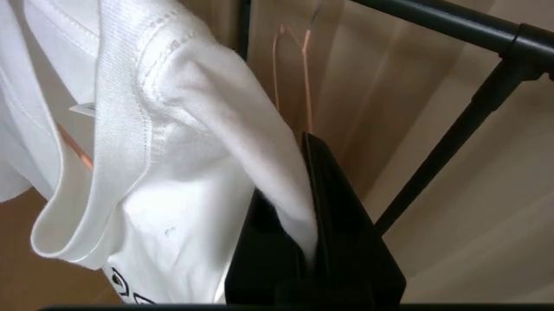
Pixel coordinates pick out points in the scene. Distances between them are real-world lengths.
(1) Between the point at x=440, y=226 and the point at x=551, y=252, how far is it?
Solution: Around 18.2 cm.
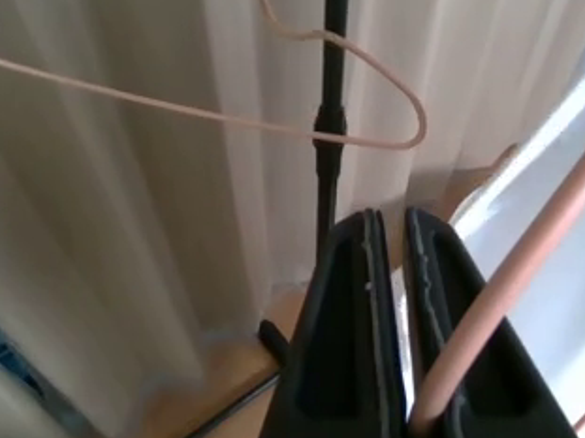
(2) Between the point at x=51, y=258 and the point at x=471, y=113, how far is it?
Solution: Around 76.6 cm.
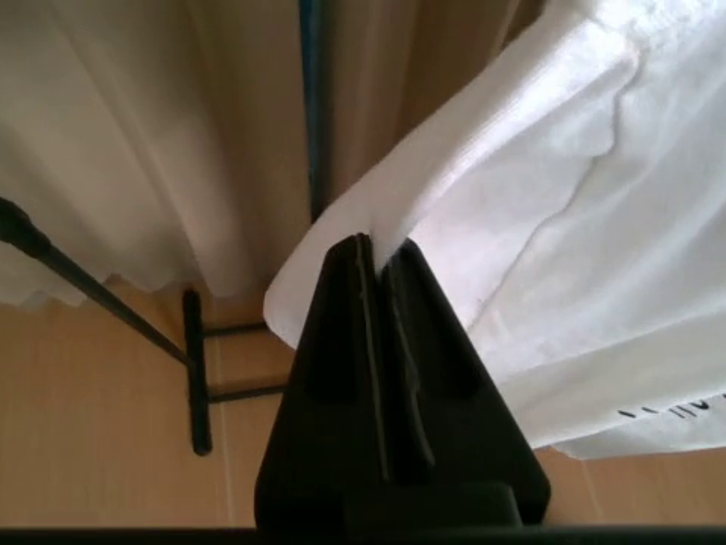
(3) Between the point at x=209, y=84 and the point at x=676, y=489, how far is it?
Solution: Around 133.7 cm.
